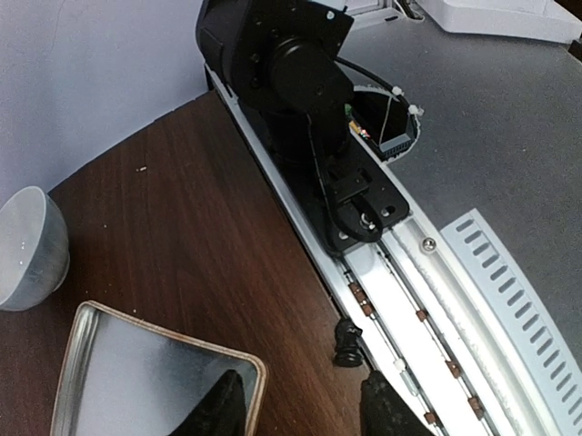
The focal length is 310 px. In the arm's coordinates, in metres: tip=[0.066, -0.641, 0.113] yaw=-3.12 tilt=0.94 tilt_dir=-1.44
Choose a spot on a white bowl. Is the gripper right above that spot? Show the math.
White bowl: pixel (33, 227)
Spot straight below the gripper: (326, 383)
Error right in the picture ≈ -0.282 m
Error up in the picture ≈ 0.110 m
Picture right, in the arm's axes = (cos(yaw), sin(yaw)) = (cos(-3.12), sin(-3.12)) = (-1.000, -0.022)
Picture up, in the arm's axes = (-sin(yaw), cos(yaw)) = (0.022, -1.000)
Move = error right * picture right + error up * picture up = -0.282 * (-1.000, -0.022) + 0.110 * (0.022, -1.000) = (0.284, -0.104) m
New position = tip + move = (0.066, -0.641) + (0.284, -0.104) = (0.350, -0.745) m
Length of the move = sqrt(0.284^2 + (-0.104)^2) = 0.302 m
Lined up (within 0.02 m)? 0.302 >= 0.02, so no
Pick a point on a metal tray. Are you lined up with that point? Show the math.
Metal tray: pixel (134, 376)
Spot straight below the gripper: (326, 383)
Error right in the picture ≈ -0.144 m
Error up in the picture ≈ -0.007 m, after correcting for the viewing angle (in raw pixels, the point is above the landing spot)
Picture right, in the arm's axes = (cos(yaw), sin(yaw)) = (cos(-3.12), sin(-3.12)) = (-1.000, -0.022)
Picture up, in the arm's axes = (-sin(yaw), cos(yaw)) = (0.022, -1.000)
Move = error right * picture right + error up * picture up = -0.144 * (-1.000, -0.022) + (-0.007) * (0.022, -1.000) = (0.144, 0.010) m
New position = tip + move = (0.066, -0.641) + (0.144, 0.010) = (0.210, -0.631) m
Length of the move = sqrt(0.144^2 + 0.010^2) = 0.144 m
Lined up (within 0.02 m)? 0.144 >= 0.02, so no
